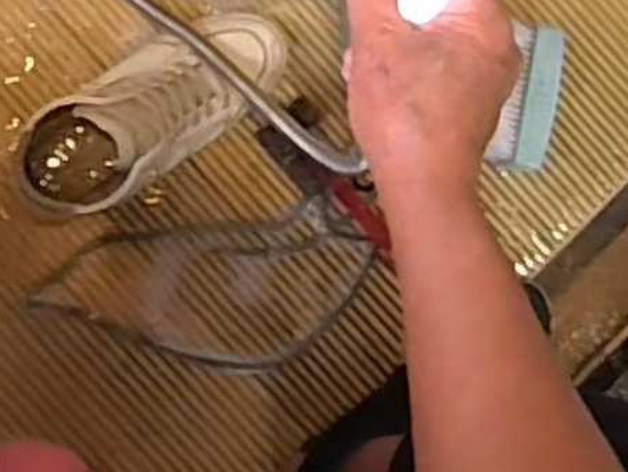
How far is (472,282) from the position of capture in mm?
436

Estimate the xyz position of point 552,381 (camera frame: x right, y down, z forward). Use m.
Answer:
(0.098, 0.059, 0.427)

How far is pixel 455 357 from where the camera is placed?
432 mm

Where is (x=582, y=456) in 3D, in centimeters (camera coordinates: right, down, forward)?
(10.5, 8.5, 41.2)

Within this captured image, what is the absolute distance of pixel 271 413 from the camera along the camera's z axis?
2.685ft

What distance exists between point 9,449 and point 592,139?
55.5 cm

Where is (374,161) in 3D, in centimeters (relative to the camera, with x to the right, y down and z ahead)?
(2.8, -3.6, 46.7)

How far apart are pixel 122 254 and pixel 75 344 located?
81 mm

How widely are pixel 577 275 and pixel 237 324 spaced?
0.30 meters

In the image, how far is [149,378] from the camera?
798 millimetres

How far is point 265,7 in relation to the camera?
2.612 ft

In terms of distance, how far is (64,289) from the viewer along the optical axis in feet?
2.56

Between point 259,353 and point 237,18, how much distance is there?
27.3cm

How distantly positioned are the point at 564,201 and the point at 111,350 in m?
0.41

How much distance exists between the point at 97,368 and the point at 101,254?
3.58 inches

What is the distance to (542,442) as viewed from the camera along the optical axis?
41.1 centimetres

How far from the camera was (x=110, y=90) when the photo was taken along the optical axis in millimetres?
697

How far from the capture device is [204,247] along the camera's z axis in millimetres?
797
